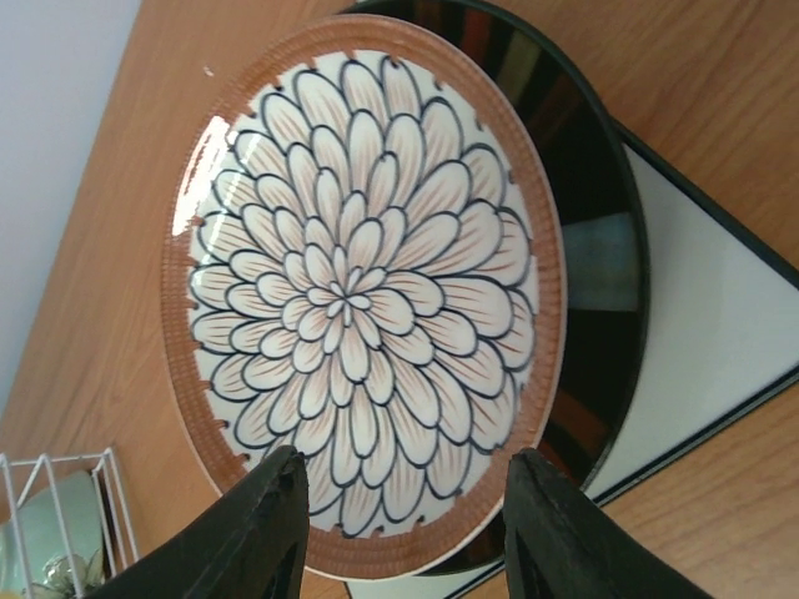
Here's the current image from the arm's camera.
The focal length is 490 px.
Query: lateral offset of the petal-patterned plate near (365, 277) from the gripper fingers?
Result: It comes to 1.7 cm left.
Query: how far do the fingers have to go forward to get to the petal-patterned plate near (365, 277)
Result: About 11.2 cm, forward only.
